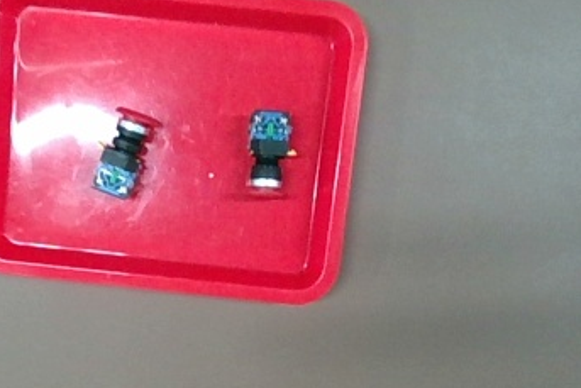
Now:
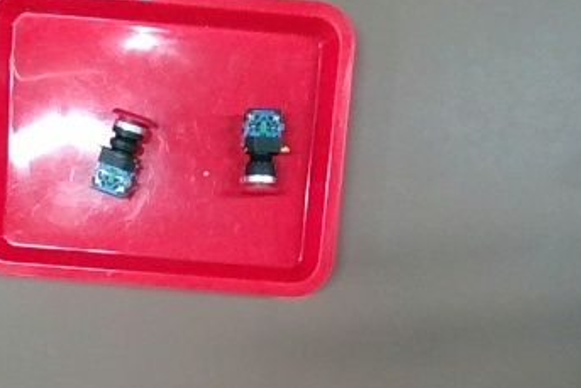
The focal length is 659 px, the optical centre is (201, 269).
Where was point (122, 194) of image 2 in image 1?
[124, 194]
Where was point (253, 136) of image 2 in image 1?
[259, 138]
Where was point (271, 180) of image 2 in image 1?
[277, 184]
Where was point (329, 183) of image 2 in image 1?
[337, 189]
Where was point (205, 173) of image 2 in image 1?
[210, 175]
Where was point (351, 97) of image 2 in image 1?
[363, 100]
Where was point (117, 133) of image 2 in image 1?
[120, 132]
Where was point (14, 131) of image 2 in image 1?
[17, 128]
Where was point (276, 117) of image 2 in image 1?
[284, 120]
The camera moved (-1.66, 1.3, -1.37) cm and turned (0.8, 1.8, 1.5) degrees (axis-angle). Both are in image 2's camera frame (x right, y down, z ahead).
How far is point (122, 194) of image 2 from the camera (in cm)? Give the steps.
Same point in image 1: (124, 194)
Lens distortion: small
Without the rotation = (124, 194) rotated by (-0.8, -1.8, -1.5) degrees = (101, 205)
Shift in x = 101 - 122 = -21 px
Pixels from centre = 101 - 201 = -100 px
Depth = (focal length × move right - pixels from centre × move ahead) / shift = (659 × (-1.66) - (-100) × (-1.37)) / (-21) = (-1093.94 - 137) / (-21) = -1230.94 / (-21) = 58.6 cm
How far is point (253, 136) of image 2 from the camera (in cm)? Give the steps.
Same point in image 1: (259, 138)
Lens distortion: small
Without the rotation = (259, 138) rotated by (-0.8, -1.8, -1.5) degrees = (235, 147)
Shift in x = 235 - 253 = -18 px
Pixels from centre = 235 - 201 = 34 px
Depth = (focal length × move right - pixels from centre × move ahead) / shift = (659 × (-1.66) - 34 × (-1.37)) / (-18) = (-1093.94 - (-46.58)) / (-18) = -1047.36 / (-18) = 58.2 cm
